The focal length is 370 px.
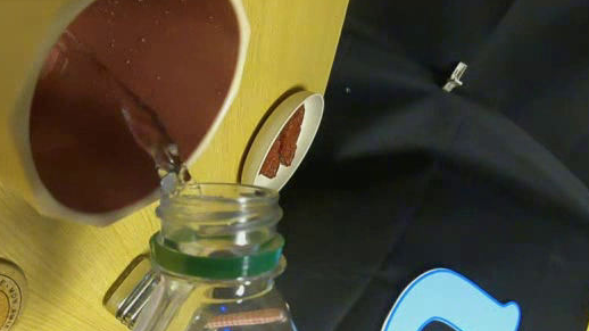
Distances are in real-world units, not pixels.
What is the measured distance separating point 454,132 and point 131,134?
0.880m

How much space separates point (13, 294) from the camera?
0.182 meters

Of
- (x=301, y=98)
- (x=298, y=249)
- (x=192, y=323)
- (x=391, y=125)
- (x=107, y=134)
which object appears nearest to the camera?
(x=192, y=323)

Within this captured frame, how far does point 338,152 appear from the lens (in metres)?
0.805

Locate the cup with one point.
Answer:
[114, 87]

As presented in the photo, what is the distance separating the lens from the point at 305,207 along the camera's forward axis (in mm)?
708

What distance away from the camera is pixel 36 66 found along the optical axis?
0.051 meters

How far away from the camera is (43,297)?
0.220m

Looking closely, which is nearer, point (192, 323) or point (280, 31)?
point (192, 323)

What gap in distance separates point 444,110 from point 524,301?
0.531m

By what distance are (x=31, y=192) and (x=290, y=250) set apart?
607mm

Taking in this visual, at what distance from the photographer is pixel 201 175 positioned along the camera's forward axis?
1.311 ft

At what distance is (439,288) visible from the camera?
2.102ft

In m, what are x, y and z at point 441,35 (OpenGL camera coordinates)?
(0.366, 0.386, -0.813)

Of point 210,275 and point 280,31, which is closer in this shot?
point 210,275

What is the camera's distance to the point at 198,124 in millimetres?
124

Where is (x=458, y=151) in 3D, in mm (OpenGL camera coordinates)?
(402, 63, -862)

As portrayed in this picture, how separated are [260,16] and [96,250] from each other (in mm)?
293
